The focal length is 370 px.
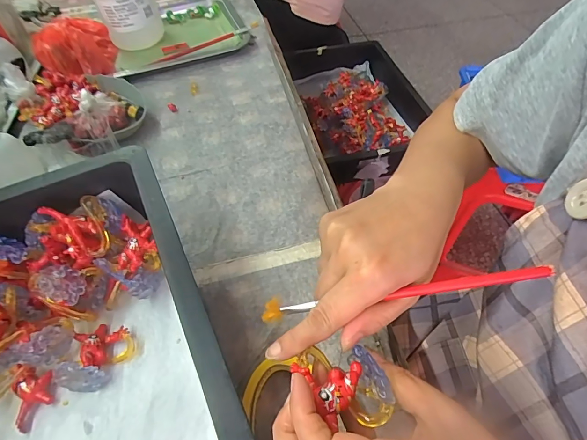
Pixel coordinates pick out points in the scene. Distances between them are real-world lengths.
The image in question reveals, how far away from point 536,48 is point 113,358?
1.298 feet

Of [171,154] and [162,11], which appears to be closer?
[171,154]

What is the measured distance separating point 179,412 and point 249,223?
183 mm

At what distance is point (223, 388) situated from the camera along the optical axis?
202 mm

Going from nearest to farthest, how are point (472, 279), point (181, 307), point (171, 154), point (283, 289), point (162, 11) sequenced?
1. point (472, 279)
2. point (181, 307)
3. point (283, 289)
4. point (171, 154)
5. point (162, 11)

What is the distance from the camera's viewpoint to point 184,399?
27.9cm

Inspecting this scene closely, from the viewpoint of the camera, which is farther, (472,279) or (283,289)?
(283,289)

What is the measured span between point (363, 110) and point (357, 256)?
0.73 m

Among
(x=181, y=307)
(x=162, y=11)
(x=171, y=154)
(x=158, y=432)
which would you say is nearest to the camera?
(x=181, y=307)

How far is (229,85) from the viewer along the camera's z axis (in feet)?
1.78

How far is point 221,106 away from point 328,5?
68.1cm

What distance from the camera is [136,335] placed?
314 millimetres

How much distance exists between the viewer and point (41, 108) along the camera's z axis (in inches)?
18.83

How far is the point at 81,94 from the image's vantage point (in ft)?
1.51

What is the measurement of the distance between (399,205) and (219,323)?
0.19 m

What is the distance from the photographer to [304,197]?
40.4 centimetres

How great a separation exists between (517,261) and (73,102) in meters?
0.51

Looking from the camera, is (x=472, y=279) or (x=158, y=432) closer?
(x=472, y=279)

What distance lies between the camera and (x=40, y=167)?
0.45 metres

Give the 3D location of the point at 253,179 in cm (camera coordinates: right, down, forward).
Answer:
(-4.7, -4.7, 42.7)

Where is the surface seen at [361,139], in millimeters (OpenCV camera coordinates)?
(153, -180, 829)

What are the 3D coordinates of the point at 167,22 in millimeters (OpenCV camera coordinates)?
(-226, -354, 662)

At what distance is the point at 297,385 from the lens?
0.609 feet
